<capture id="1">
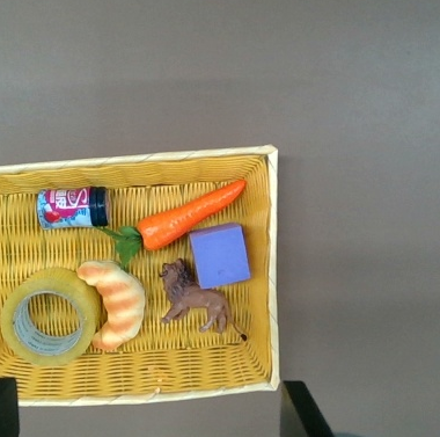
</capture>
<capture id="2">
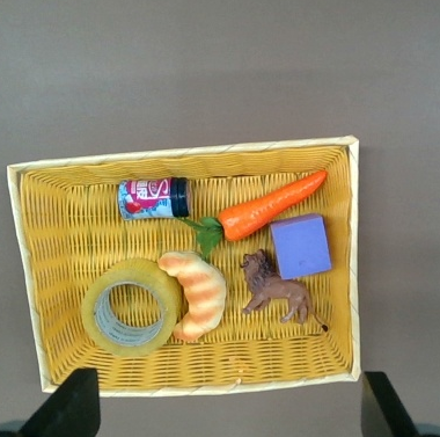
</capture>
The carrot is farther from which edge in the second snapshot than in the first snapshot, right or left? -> left
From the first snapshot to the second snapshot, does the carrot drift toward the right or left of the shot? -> right
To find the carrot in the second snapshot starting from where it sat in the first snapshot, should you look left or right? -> right
